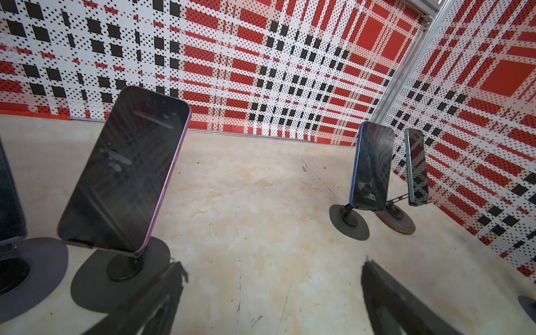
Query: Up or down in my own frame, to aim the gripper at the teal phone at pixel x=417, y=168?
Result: Shift down.
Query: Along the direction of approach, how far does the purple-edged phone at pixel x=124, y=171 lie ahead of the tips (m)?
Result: Something like 0.098 meters.
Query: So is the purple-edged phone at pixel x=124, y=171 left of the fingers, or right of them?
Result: Should be left.
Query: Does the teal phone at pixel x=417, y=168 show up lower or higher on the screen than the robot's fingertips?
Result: In the image, the teal phone at pixel x=417, y=168 appears higher than the robot's fingertips.
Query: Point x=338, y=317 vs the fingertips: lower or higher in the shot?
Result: Point x=338, y=317 is lower in the shot.
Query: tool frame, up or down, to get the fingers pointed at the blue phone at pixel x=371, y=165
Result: Go down.
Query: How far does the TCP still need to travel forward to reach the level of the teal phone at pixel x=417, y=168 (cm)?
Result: About 28.6 centimeters.
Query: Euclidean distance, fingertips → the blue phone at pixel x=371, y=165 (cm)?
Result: The gap is 31.1 centimeters.
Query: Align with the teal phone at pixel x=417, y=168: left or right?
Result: Right, that's it.
